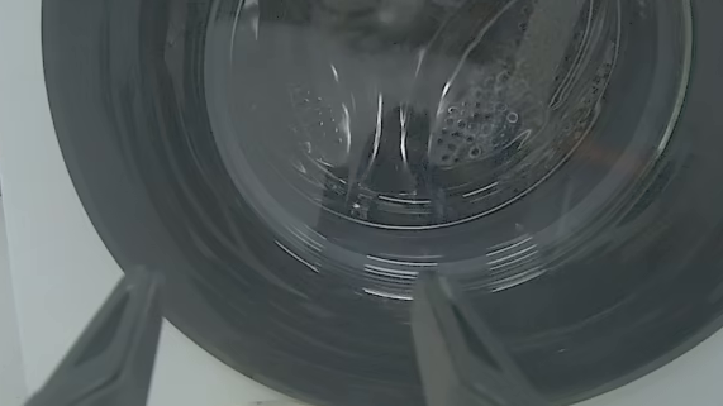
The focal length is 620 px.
Operator: How far into the scene is pixel <332, 144>, counting from the camera?
Robot: 46.5 cm
Operator: Need depth of pixel <695, 98> from the camera.
Robot: 40.0 cm
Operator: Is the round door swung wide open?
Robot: No, the round door is shut.
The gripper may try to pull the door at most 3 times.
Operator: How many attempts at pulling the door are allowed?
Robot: At most 3 times
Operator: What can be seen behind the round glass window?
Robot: A drum with holes
Operator: what is distance of the perforated drum located at <479, 120> to the camera
Robot: 45.9 cm
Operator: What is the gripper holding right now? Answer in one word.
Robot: Nothing
Operator: How far is pixel <180, 240> from me, looking through this camera?
Robot: 43.0 cm
